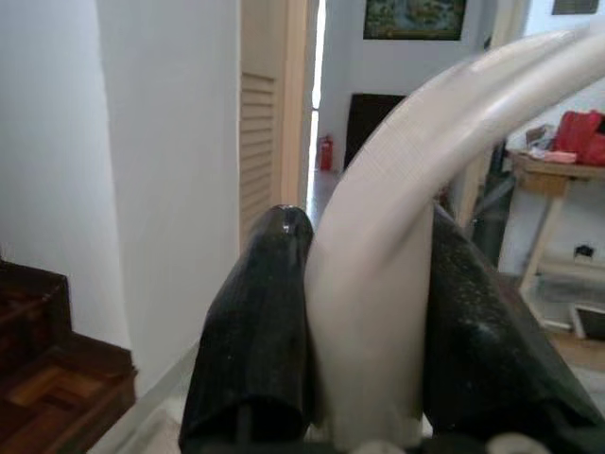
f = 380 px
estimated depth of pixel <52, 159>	0.817m
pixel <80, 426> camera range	0.780m
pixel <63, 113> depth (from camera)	0.786m
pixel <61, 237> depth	0.860m
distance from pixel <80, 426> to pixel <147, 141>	0.615m
